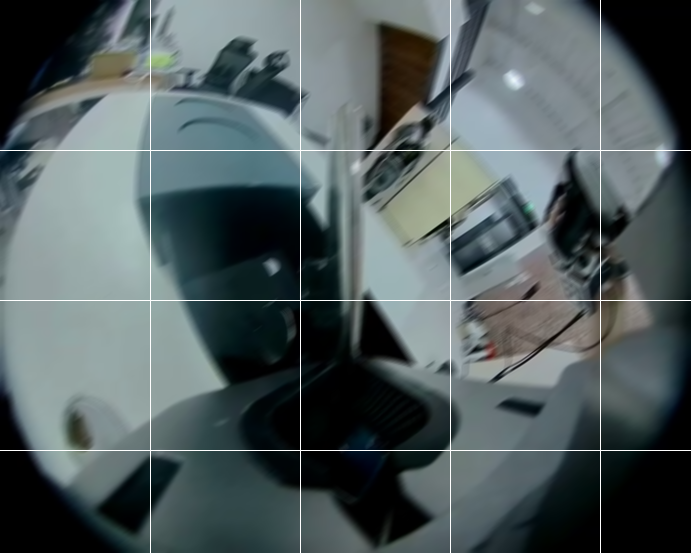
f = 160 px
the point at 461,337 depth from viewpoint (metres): 3.05
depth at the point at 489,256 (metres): 5.08
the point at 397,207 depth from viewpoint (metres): 3.20
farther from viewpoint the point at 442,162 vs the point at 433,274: point at 433,274
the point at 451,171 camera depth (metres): 2.38
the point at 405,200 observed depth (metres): 3.07
